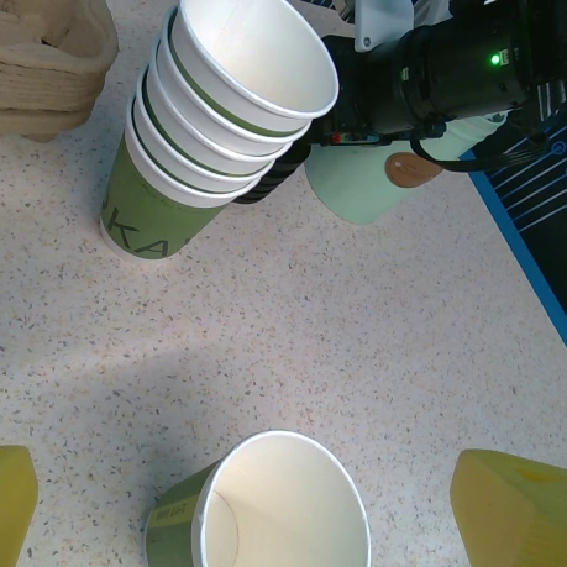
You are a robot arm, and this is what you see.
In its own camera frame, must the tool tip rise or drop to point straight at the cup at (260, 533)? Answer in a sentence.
In the camera picture, the vertical way to aim at the cup at (260, 533) is down.
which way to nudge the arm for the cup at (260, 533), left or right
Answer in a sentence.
Relative to the gripper, the cup at (260, 533) is on the right.
